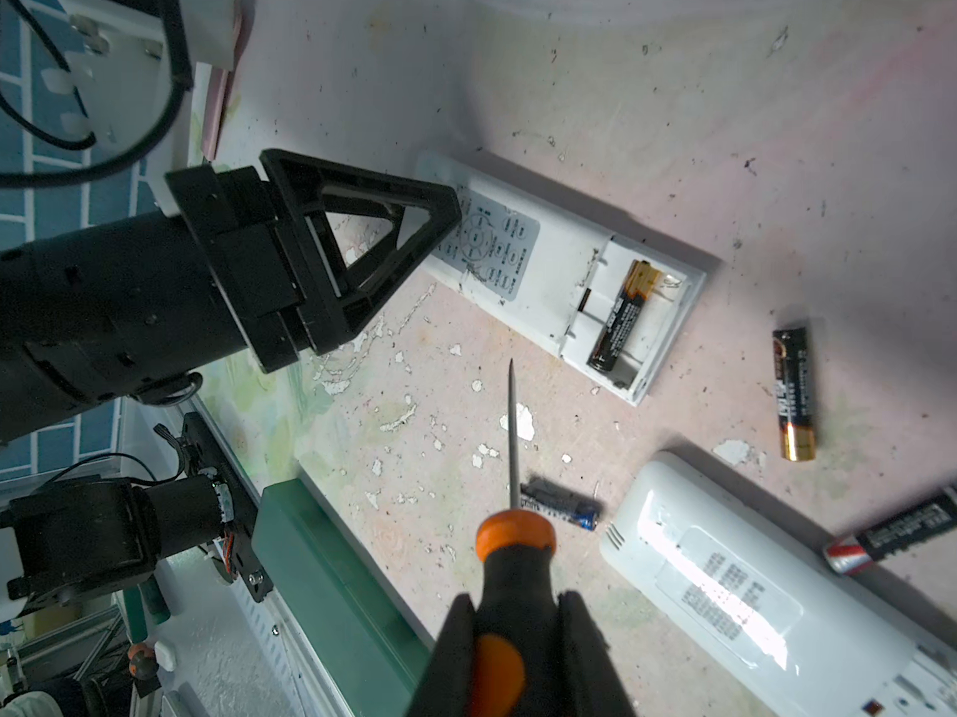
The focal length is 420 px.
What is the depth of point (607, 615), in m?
0.204
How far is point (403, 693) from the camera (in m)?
0.262
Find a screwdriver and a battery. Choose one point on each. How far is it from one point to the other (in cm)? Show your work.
Screwdriver: pixel (516, 697), depth ≈ 6.1 cm
Battery: pixel (791, 354), depth ≈ 14.3 cm
Offset in the image plane ≈ 10.6 cm
Depth offset = 14.3 - 6.1 = 8.2 cm
Distance = √(offset in the image plane² + depth offset²) = √(10.6² + 8.2²) = 13.4 cm
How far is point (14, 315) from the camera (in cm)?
11.9
